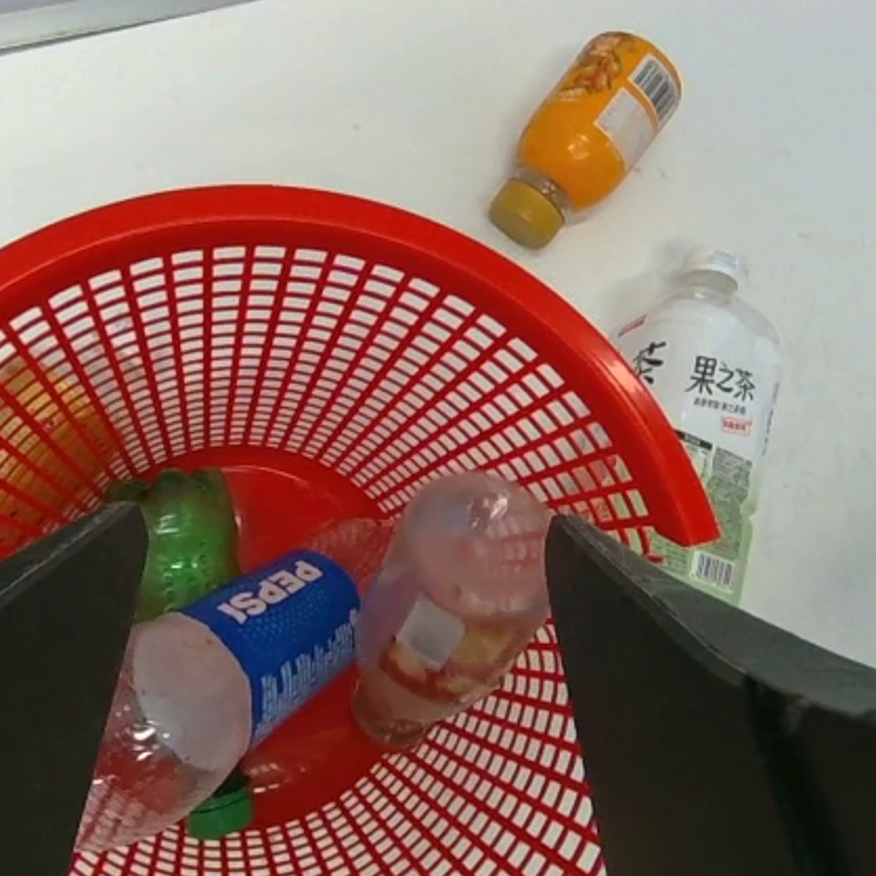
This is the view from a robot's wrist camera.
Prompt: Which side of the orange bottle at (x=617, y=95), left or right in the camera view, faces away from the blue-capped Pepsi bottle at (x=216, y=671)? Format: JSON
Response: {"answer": "right"}

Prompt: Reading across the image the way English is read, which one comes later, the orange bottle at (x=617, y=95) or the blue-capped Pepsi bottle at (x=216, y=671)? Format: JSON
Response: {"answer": "the orange bottle"}

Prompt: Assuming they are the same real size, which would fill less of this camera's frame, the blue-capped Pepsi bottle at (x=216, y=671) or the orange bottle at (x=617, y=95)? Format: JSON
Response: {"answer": "the orange bottle"}

